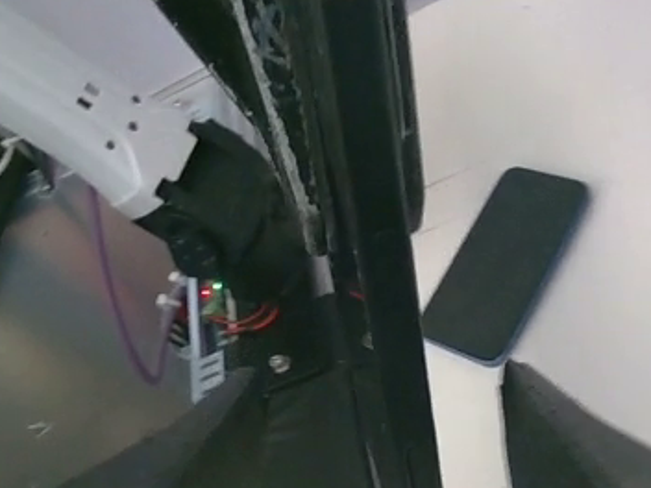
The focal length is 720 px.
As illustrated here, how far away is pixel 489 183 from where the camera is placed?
1.771ft

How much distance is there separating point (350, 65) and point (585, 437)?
6.0 cm

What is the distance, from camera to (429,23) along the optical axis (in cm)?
67.5

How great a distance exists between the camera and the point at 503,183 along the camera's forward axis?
52.2 centimetres

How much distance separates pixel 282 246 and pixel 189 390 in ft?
0.451

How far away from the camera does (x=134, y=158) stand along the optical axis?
17.53 inches

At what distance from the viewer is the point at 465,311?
47.9cm

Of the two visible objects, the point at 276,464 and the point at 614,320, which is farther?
the point at 276,464

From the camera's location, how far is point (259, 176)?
0.490 meters

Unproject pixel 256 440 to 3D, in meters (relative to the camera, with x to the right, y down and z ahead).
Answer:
(-0.014, 0.039, 0.143)

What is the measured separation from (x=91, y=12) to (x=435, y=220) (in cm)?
41.9

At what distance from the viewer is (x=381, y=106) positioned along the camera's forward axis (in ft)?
0.302

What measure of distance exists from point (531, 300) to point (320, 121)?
15.44 inches

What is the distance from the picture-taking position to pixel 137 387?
0.593 meters

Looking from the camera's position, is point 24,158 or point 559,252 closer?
point 559,252

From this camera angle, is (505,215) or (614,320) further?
(505,215)

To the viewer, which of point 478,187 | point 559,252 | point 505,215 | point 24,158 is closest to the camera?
point 559,252

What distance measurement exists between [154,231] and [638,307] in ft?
1.026

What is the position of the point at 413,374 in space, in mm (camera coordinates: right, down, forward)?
(14, 21, 115)

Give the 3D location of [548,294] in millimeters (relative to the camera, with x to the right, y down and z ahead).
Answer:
(147, 34, 465)

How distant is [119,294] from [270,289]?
184 millimetres

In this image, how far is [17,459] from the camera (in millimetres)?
608

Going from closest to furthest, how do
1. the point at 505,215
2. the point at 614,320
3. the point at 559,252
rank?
the point at 614,320 → the point at 559,252 → the point at 505,215
